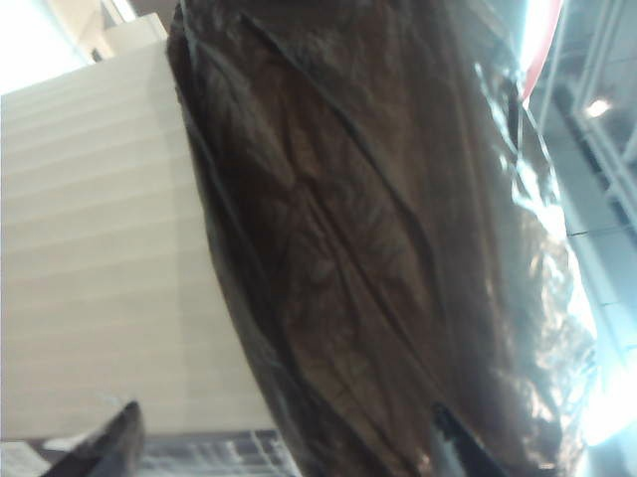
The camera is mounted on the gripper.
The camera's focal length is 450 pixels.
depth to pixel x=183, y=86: 0.123 m.
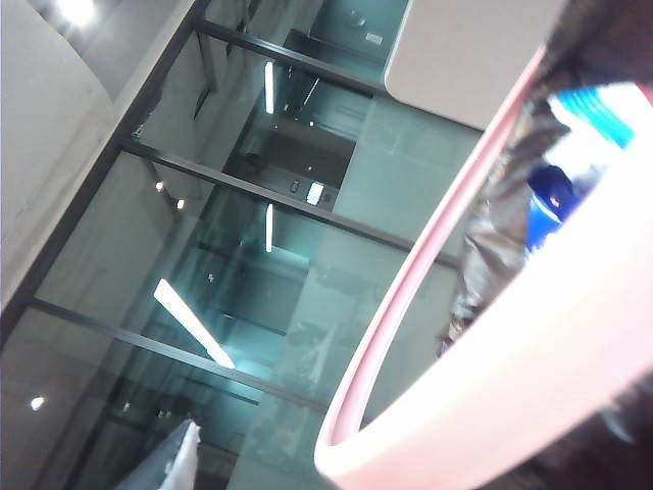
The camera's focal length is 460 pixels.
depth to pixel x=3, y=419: 2.506 m.
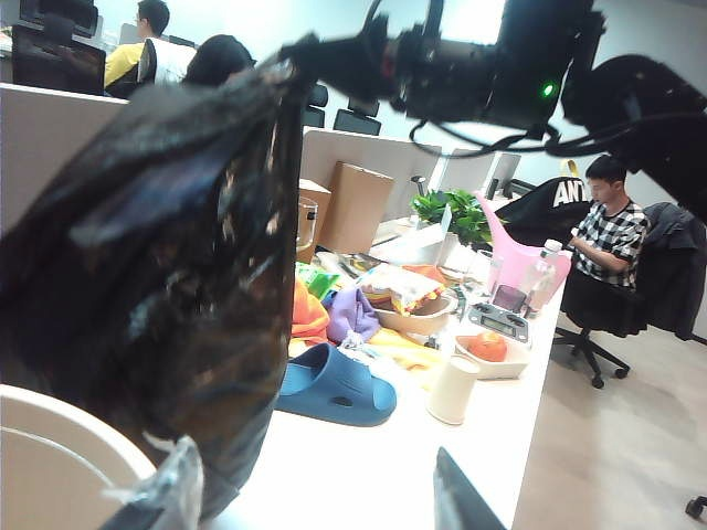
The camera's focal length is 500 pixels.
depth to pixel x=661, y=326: 2.968 m.
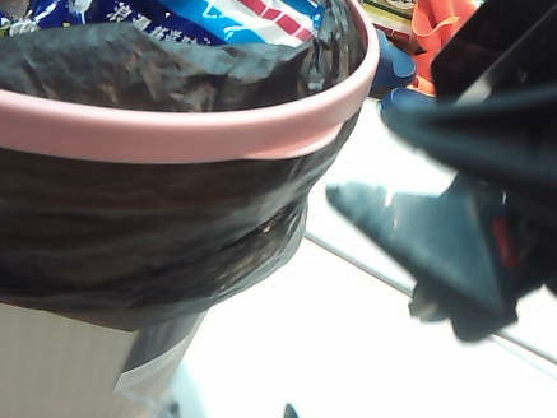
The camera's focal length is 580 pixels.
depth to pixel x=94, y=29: 0.173 m.
